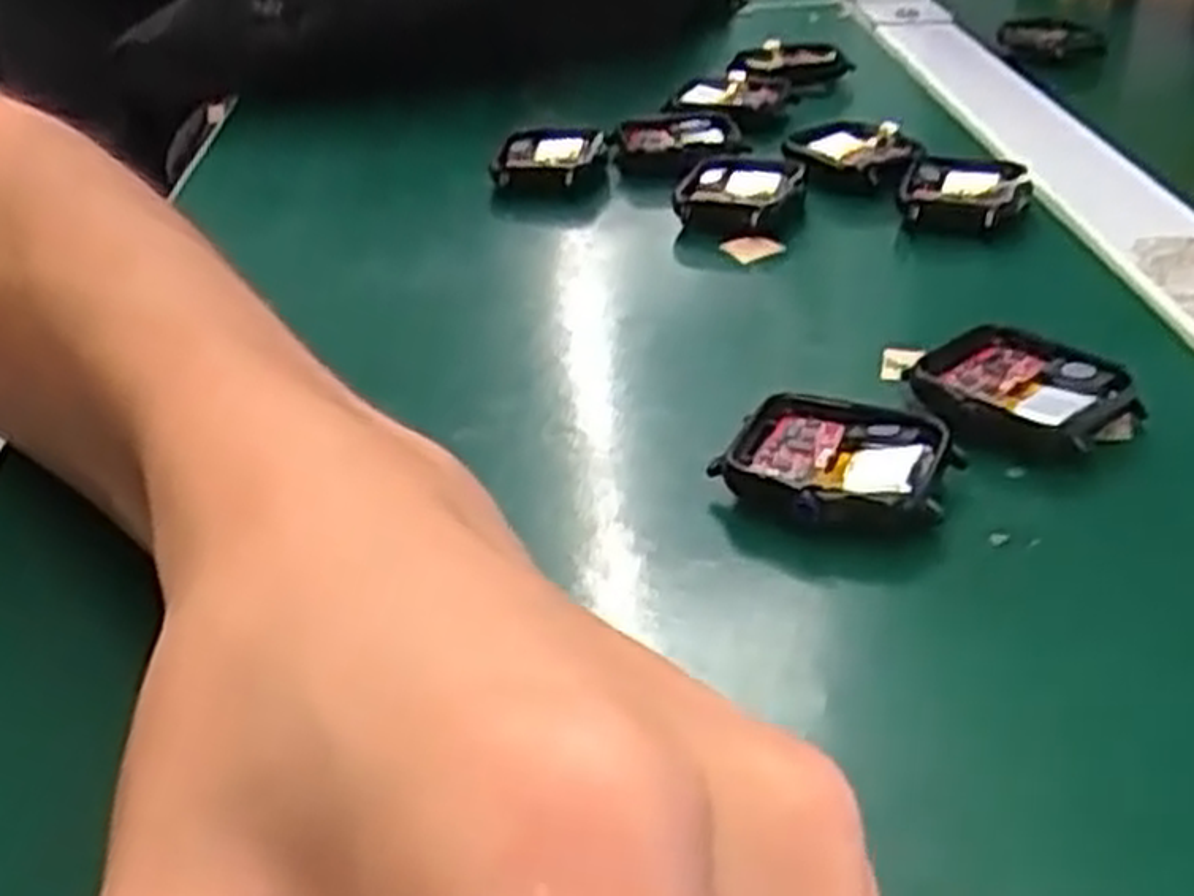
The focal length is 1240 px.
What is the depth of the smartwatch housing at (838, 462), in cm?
26.2
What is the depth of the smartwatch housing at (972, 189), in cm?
38.9
